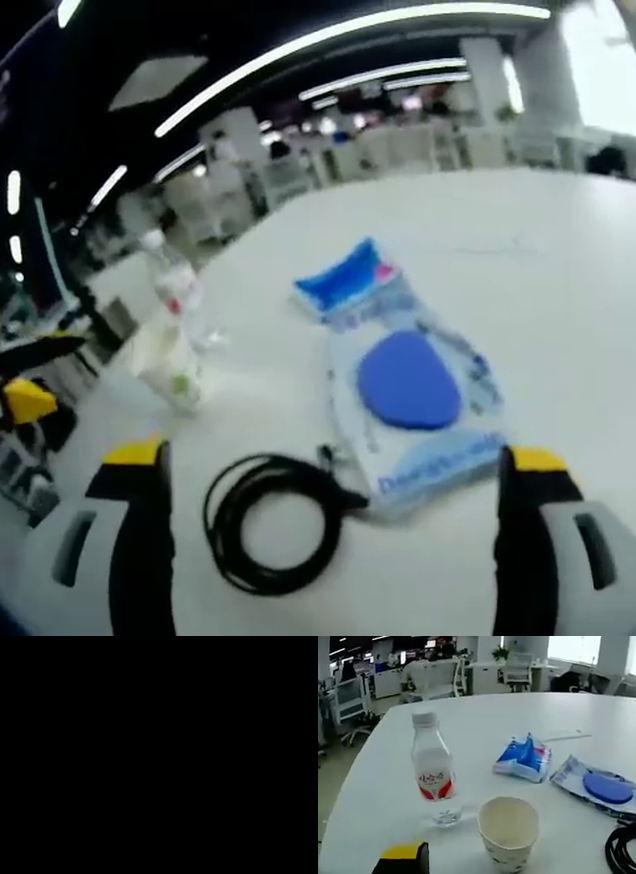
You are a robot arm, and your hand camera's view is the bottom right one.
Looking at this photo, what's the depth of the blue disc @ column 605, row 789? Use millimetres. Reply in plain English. The range from the camera to the blue disc @ column 605, row 789 is 309 millimeters.
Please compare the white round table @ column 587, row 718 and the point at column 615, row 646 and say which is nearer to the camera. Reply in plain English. Between the white round table @ column 587, row 718 and the point at column 615, row 646, the one closer to the camera is the white round table @ column 587, row 718.
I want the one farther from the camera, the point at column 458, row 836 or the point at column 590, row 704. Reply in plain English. From the camera's viewpoint, the farther of the point at column 458, row 836 and the point at column 590, row 704 is the point at column 590, row 704.
